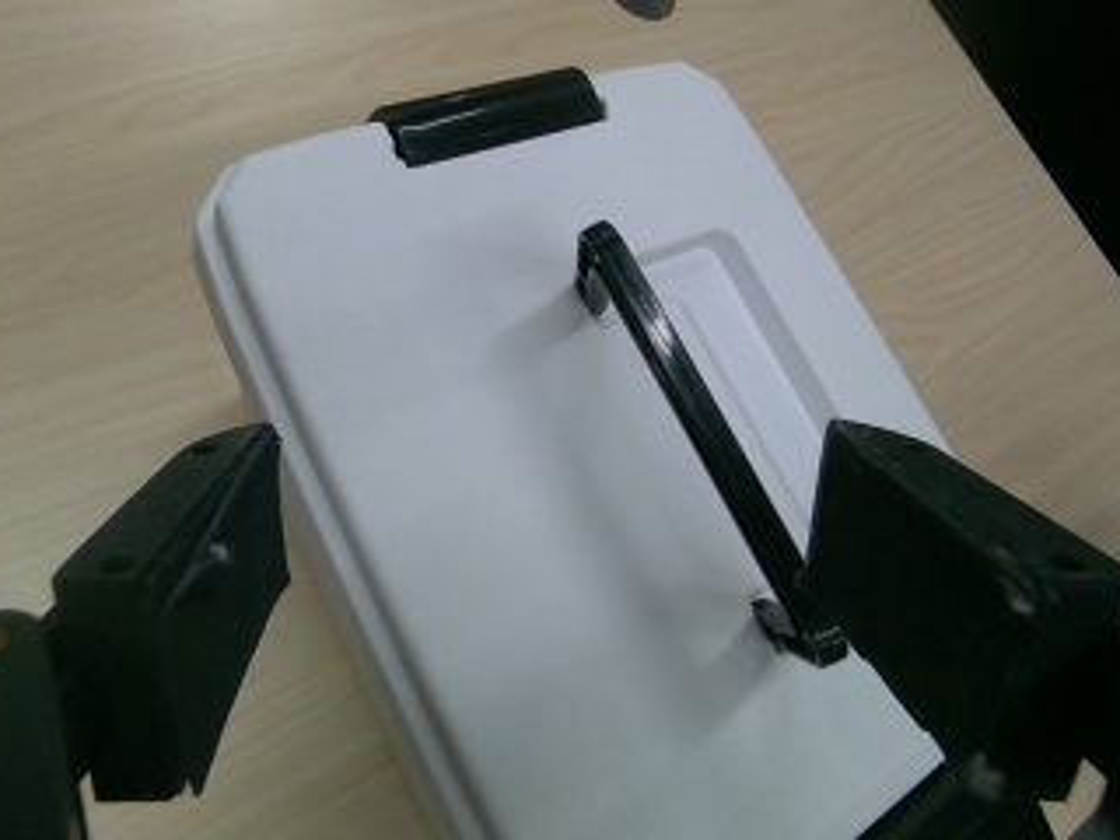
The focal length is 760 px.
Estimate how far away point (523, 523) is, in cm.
18.2
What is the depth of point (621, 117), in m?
0.23
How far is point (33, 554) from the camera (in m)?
0.28
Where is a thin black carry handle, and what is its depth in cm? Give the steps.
Pixel: (796, 621)
Endpoints: (585, 233), (821, 663)
Size in the image = √((821 − 585)² + (663 − 233)²) = 491 px
Physical size ≈ 11.3 cm
Depth = focal length × physical size / size in the image = 760 × 11.3 / 491 = 17.5 cm
